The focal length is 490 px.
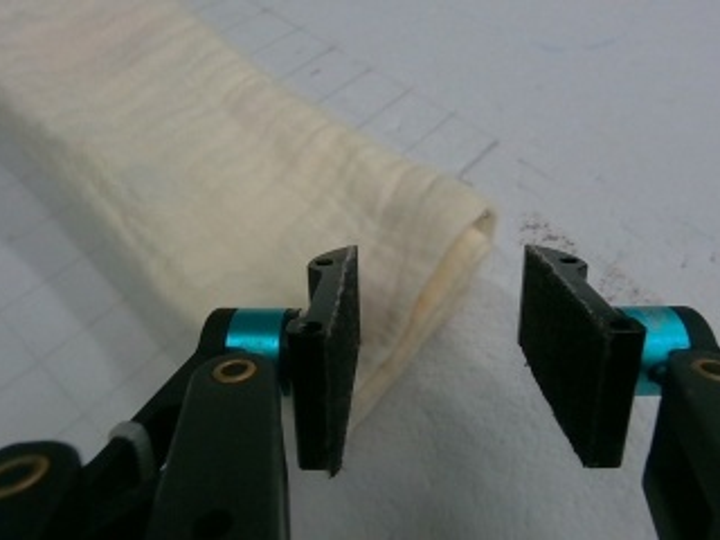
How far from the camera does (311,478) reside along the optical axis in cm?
10.9

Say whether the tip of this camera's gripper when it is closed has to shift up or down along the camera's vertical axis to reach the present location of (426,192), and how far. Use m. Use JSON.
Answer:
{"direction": "up", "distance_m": 0.029}

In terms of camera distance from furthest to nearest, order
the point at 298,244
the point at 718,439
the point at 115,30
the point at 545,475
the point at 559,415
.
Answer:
the point at 115,30 > the point at 298,244 > the point at 545,475 > the point at 559,415 > the point at 718,439

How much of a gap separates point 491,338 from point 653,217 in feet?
0.239

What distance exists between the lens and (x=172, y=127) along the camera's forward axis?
0.166 m

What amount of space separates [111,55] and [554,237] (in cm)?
17.2

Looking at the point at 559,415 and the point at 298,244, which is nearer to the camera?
the point at 559,415

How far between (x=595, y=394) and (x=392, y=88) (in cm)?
14.4

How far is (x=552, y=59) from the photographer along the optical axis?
196mm

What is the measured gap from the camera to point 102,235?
0.475 ft

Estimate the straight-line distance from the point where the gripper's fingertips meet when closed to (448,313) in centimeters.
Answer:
2.1

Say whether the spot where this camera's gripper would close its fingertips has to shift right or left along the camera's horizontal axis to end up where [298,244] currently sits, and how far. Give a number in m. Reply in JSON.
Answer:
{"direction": "left", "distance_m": 0.032}

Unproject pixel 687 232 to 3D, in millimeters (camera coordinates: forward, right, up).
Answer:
(147, 103, 12)

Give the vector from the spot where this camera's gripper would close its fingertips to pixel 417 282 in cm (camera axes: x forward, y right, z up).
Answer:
(1.4, -0.1, 0.5)

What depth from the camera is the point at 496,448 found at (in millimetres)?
112

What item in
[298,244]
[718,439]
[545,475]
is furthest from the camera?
[298,244]

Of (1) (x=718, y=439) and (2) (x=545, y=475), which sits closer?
(1) (x=718, y=439)

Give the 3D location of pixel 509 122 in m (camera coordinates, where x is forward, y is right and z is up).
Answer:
(0.174, 0.054, 0.053)

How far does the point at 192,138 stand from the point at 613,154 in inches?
5.65

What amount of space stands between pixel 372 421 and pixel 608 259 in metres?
0.085

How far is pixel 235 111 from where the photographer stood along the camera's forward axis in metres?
0.170

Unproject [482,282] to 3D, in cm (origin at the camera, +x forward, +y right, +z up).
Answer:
(13.6, 3.5, -0.4)

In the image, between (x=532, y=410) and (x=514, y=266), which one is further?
(x=514, y=266)

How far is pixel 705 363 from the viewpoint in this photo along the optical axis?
0.064m

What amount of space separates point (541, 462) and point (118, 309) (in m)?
0.112

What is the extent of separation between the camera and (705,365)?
0.064m

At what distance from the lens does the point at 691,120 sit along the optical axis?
0.177 meters
